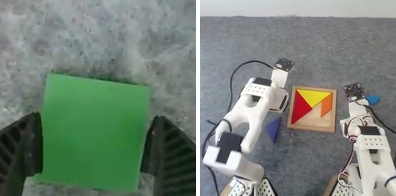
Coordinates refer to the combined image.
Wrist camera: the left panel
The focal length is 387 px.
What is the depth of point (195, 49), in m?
0.142
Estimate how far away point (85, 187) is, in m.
0.129
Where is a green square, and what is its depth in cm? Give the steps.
Location: (93, 118)
Edge pixels: (89, 188), (103, 81)
Apparent size = sqrt((103 - 89)**2 + (188 - 81)**2) = 108 px
True size ~ 3.6 cm
Depth = focal length * true size / apparent size = 387 * 3.6 / 108 = 12.9 cm
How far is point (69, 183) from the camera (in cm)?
12.9
